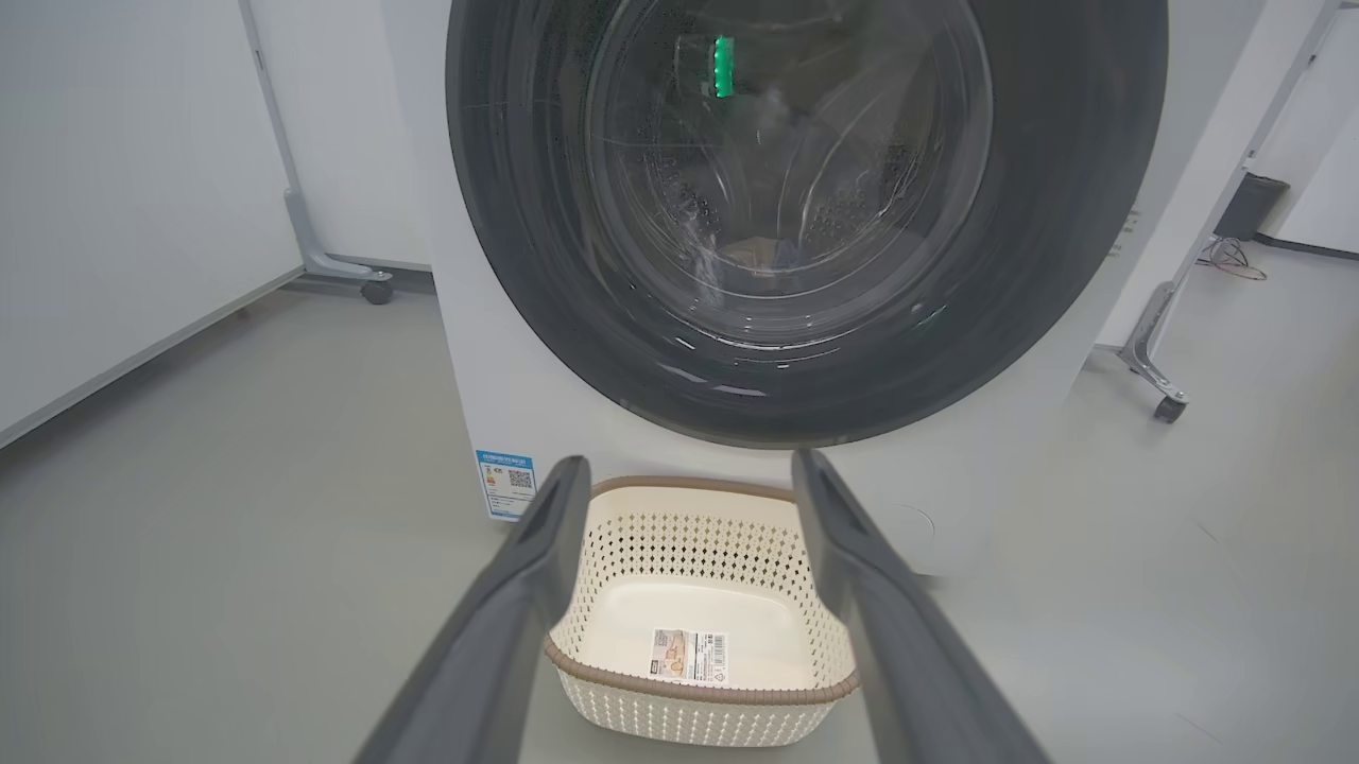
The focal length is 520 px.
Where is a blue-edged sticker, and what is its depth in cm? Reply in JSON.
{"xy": [506, 470], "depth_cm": 58.5}
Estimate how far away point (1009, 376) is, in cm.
44.4
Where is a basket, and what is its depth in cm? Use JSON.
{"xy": [695, 587], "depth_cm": 57.7}
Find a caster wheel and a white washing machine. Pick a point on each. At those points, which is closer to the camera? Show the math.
Caster wheel: pixel (375, 290), depth ~ 104.5 cm
White washing machine: pixel (776, 200), depth ~ 43.2 cm
Depths: 43.2 < 104.5
Answer: white washing machine
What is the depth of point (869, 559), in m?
0.08
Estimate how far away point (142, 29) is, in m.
0.66
